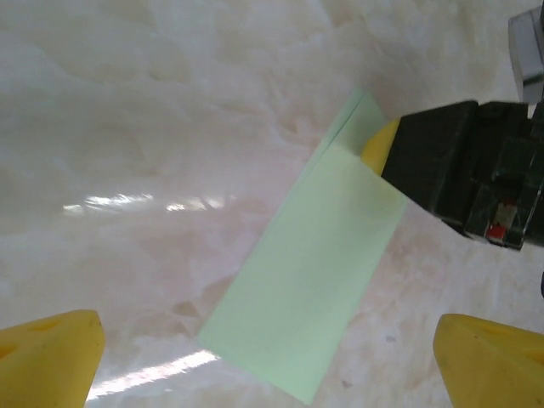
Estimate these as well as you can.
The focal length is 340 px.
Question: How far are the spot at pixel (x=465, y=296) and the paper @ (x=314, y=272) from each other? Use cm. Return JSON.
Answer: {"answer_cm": 20.8}

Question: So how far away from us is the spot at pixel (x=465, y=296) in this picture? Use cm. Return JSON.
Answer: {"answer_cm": 33.0}

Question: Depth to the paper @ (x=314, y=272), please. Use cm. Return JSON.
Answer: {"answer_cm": 21.5}

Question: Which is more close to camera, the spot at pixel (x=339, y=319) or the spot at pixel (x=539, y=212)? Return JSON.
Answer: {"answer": "spot at pixel (x=539, y=212)"}

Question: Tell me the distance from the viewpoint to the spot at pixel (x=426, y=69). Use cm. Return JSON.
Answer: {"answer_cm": 26.7}

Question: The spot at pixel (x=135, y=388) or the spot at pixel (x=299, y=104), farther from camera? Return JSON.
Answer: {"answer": "spot at pixel (x=299, y=104)"}

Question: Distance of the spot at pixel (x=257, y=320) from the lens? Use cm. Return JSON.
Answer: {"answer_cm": 19.3}

